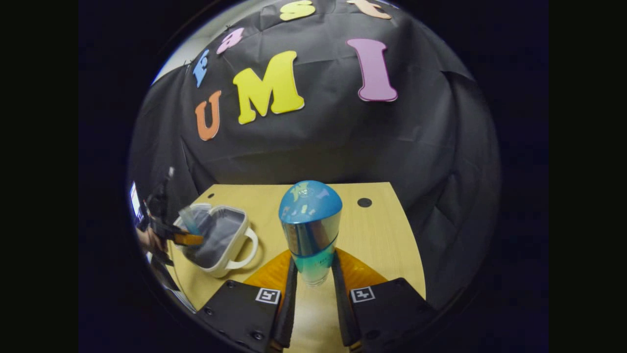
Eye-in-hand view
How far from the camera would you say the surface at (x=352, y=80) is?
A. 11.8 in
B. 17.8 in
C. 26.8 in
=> B
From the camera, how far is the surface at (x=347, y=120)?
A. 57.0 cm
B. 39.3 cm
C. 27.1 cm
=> A
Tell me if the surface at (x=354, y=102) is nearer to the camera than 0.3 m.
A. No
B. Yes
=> A
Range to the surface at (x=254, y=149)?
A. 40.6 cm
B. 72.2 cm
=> B
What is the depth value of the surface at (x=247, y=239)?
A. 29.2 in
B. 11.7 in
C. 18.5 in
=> C
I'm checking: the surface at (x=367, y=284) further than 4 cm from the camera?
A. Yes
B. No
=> A
